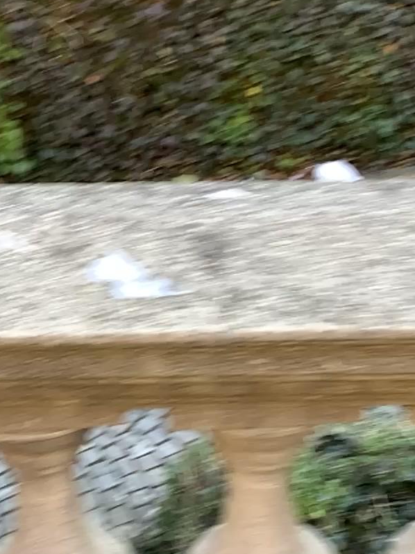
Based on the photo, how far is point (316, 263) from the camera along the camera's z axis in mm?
1095

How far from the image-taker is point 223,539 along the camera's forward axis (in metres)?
1.36

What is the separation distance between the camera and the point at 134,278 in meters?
1.06

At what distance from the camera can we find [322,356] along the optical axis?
3.41 feet

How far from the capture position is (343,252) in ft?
3.65

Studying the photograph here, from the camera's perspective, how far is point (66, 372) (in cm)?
104

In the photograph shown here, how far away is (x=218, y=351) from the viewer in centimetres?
103
